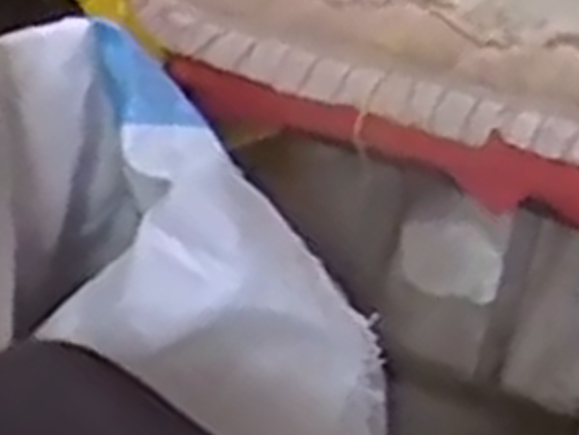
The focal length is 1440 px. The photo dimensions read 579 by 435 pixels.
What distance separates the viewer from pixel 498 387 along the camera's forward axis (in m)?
1.15

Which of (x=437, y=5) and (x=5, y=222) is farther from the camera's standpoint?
(x=437, y=5)

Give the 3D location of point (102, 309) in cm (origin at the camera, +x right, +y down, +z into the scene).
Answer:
(-11.0, 5.5, 86.4)

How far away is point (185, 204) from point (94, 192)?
158 millimetres

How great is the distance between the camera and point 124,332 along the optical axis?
864 millimetres

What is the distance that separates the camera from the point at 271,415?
0.88 metres

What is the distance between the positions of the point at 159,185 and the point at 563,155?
0.887ft

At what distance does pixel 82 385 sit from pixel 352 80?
431 millimetres

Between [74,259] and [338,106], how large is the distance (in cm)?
21.0

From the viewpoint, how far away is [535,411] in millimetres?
1133

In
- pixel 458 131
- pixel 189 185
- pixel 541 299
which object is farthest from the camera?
pixel 541 299

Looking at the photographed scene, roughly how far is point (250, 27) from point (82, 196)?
16.7 centimetres

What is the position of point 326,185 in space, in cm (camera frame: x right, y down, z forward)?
(3.1, -2.7, 121.6)

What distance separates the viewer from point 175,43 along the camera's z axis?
101.7cm

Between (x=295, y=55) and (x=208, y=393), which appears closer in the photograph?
(x=208, y=393)

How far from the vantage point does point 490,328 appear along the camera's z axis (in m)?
1.15

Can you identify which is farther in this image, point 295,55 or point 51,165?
point 295,55

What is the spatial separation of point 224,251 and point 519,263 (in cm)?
34.7

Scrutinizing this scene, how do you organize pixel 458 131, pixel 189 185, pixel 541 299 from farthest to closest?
pixel 541 299
pixel 458 131
pixel 189 185

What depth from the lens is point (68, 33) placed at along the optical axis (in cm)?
84.6

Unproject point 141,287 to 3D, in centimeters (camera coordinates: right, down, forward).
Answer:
(-8.7, 4.1, 85.2)

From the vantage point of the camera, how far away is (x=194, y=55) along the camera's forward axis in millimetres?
1000

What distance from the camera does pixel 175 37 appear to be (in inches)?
40.16
